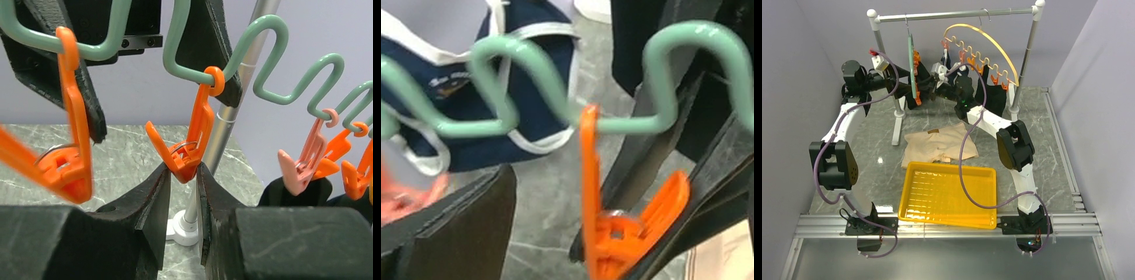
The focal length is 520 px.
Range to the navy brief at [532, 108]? 47.2 cm
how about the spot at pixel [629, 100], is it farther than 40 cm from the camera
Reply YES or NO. YES
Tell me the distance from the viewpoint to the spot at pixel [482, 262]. 12.8 cm
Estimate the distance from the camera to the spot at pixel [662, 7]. 42.4 cm
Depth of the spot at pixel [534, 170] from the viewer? 59.1 cm
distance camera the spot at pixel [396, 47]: 37.0 cm
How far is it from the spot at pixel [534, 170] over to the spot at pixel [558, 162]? 2.9 cm
